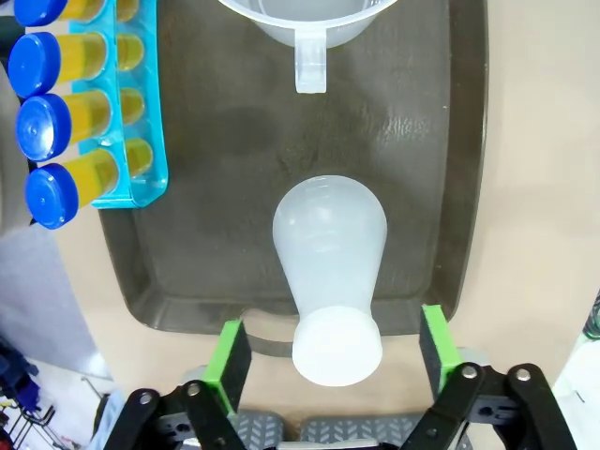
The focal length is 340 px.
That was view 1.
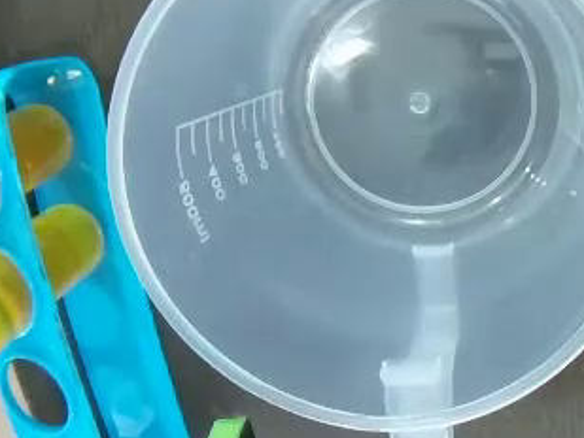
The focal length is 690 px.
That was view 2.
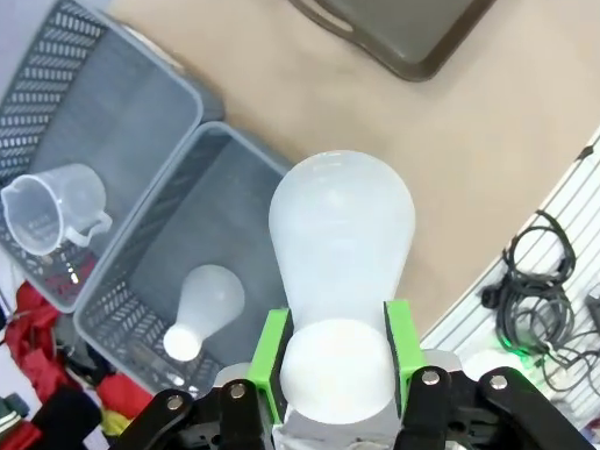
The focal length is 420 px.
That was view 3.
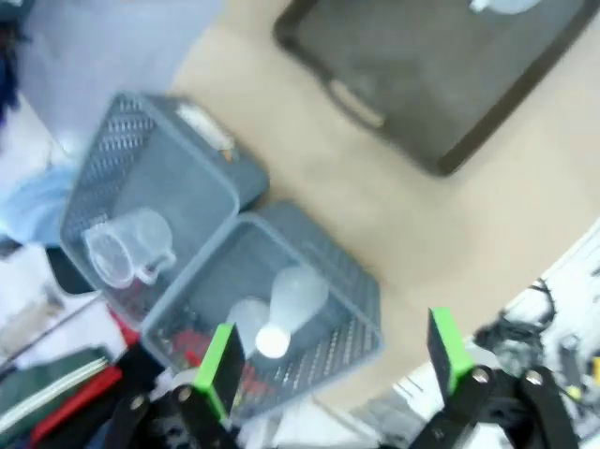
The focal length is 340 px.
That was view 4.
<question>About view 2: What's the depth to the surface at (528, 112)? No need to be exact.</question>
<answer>211 millimeters.</answer>
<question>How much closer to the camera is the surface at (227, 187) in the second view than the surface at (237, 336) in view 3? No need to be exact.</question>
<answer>411 millimeters.</answer>
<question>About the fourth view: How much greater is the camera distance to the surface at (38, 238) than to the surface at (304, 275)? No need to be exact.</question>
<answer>660 millimeters.</answer>
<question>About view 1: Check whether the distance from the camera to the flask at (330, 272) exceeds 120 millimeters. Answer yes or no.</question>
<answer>Yes.</answer>
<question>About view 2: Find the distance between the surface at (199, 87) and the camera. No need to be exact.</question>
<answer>138 millimeters.</answer>
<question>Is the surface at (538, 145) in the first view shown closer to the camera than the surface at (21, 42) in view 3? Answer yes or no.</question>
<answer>Yes.</answer>
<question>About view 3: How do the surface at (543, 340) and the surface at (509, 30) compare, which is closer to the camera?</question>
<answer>The surface at (509, 30).</answer>
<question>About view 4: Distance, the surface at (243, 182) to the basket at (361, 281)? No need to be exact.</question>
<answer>199 millimeters.</answer>
